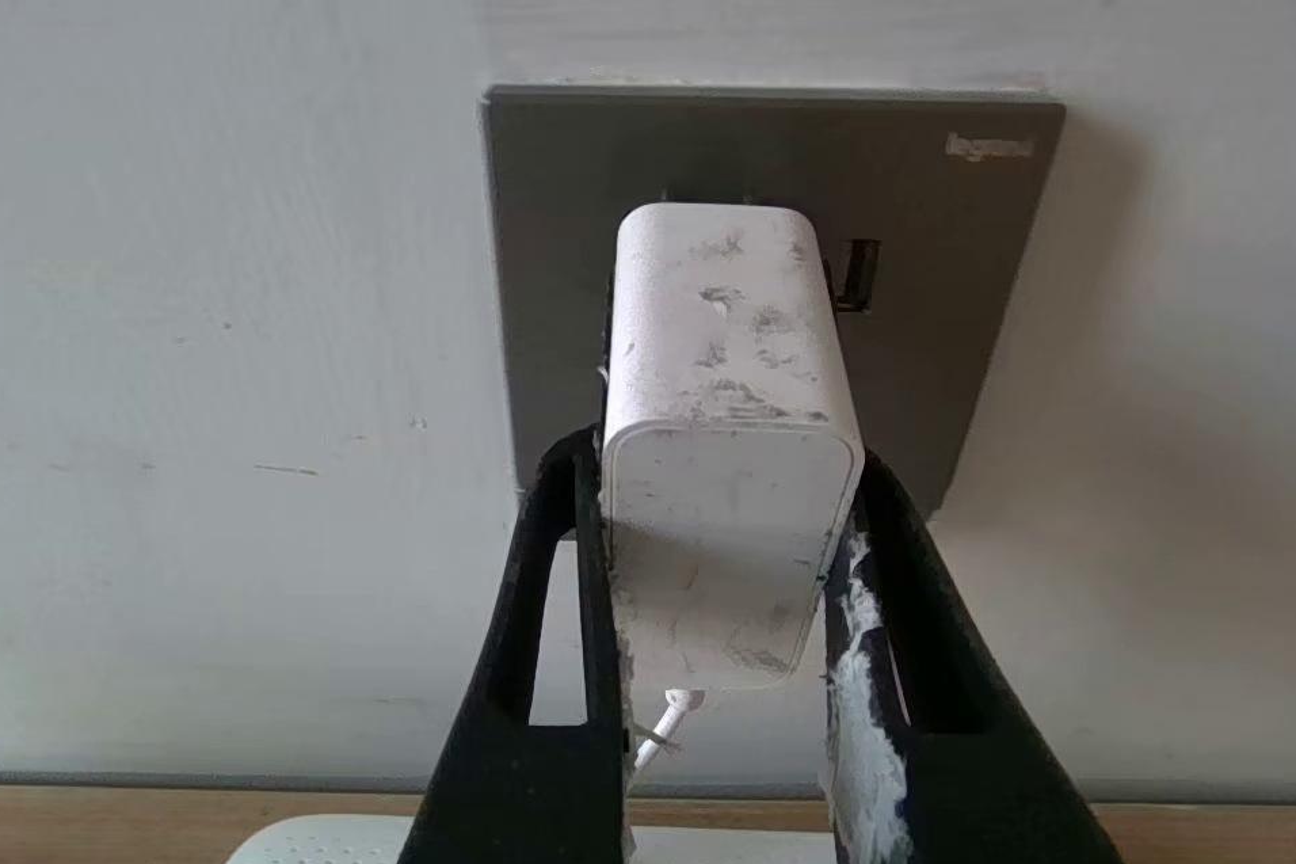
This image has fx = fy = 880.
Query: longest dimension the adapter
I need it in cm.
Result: 7 cm
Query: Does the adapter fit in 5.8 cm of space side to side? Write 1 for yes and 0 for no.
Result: 1
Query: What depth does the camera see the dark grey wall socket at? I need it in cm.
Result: 16 cm
